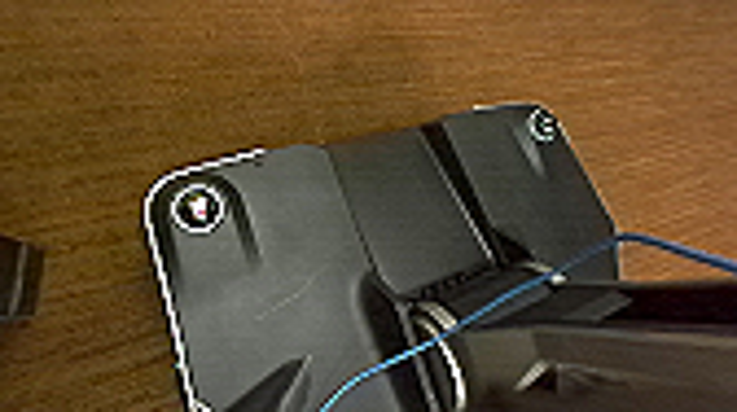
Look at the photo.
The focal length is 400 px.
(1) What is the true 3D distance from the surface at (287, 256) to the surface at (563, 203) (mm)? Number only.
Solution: 435
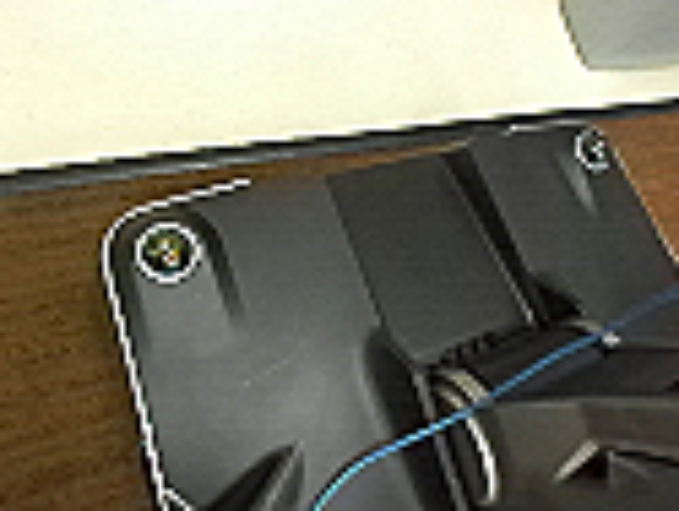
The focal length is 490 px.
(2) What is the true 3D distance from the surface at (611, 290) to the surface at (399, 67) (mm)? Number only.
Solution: 564
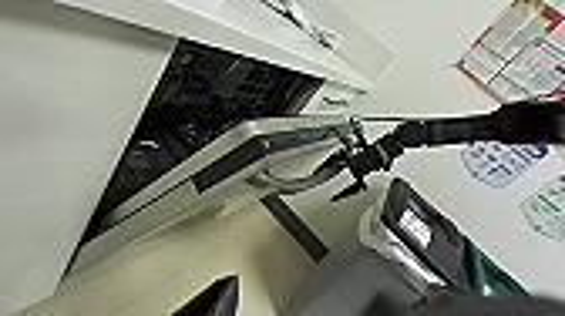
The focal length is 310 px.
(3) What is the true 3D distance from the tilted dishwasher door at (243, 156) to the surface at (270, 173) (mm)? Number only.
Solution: 54
